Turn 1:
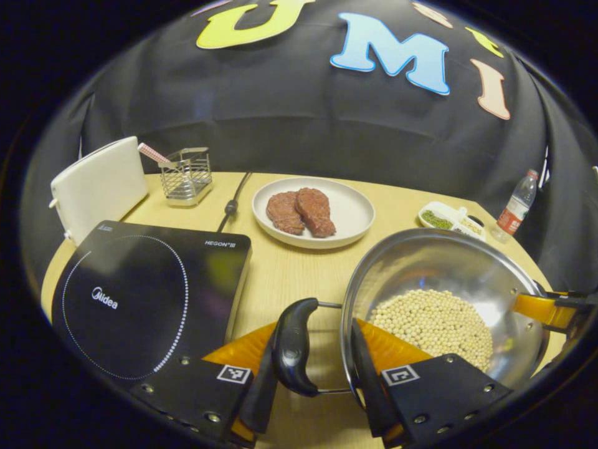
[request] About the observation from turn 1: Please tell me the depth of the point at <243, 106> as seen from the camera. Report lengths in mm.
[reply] 424 millimeters.
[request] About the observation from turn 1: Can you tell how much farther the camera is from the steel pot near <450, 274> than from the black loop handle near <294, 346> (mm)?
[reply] 109 millimeters.
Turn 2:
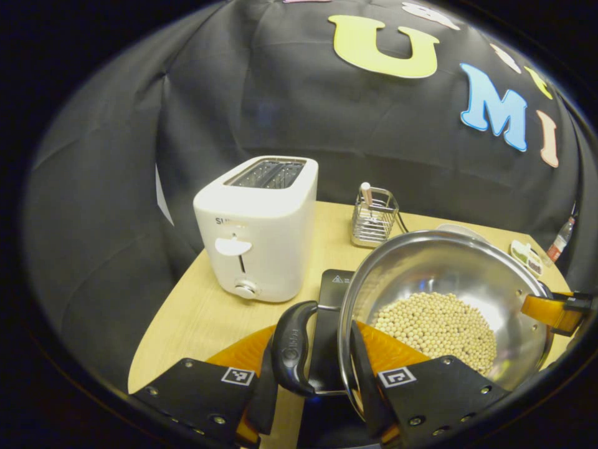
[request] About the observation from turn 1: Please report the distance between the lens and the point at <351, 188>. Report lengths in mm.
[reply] 391 millimeters.
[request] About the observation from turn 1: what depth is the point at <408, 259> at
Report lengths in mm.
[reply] 201 millimeters.
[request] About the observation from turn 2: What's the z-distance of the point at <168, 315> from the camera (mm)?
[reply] 210 millimeters.
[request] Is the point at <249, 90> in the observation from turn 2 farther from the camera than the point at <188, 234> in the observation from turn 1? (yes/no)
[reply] Yes.
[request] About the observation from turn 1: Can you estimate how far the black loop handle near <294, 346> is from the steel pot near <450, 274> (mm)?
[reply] 233 millimeters.
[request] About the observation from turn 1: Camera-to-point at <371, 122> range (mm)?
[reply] 449 millimeters.
